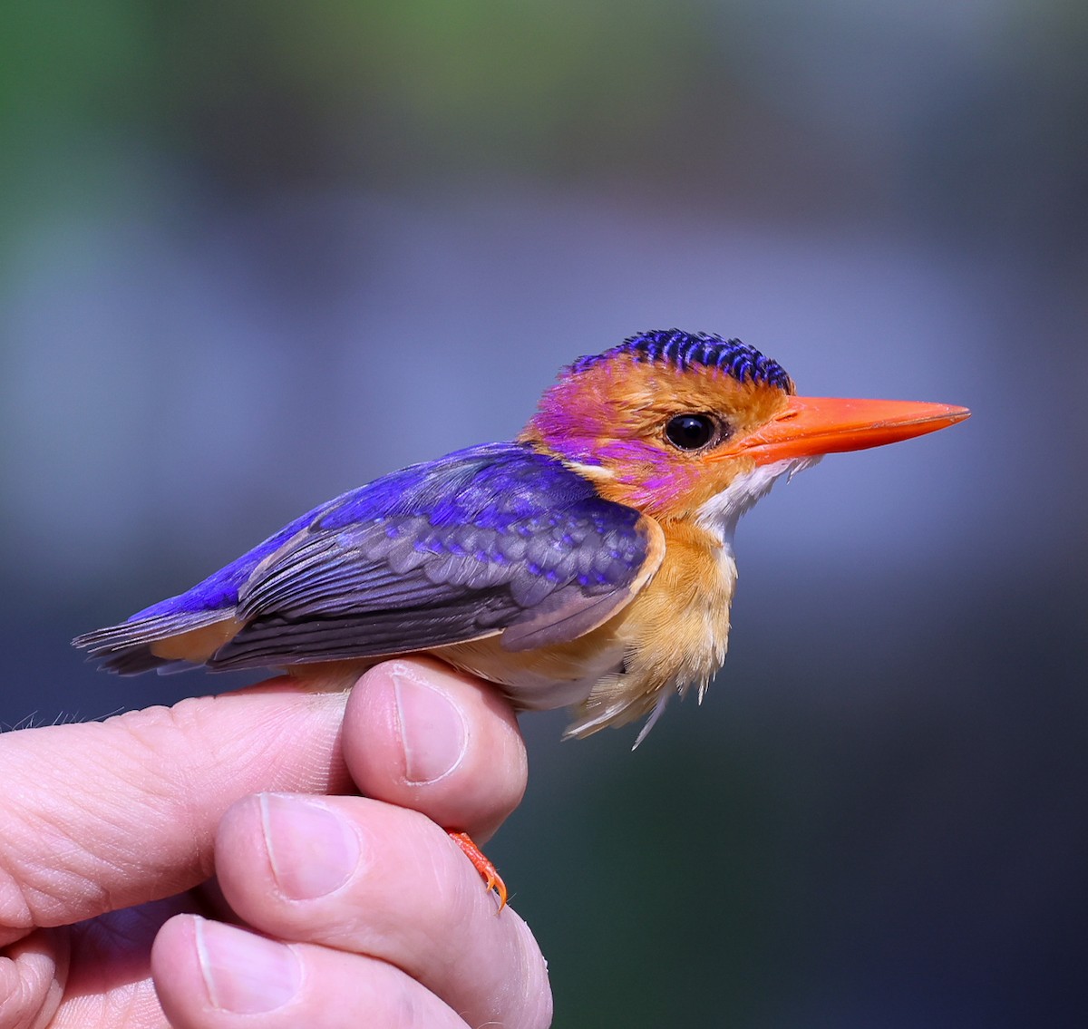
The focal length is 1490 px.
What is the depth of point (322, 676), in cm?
17.6
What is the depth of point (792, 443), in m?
0.175
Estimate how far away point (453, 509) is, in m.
0.169
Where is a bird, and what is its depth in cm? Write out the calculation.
Pixel: (537, 544)
Opposite edges: (105, 668), (961, 407)
Size in the image = √((961 − 105)² + (668 − 407)²) = 895 px
Real size ≈ 10.2 cm
Distance = focal length × real size ÷ size in the image = 1490 × 10.2 ÷ 895 = 17.0 cm
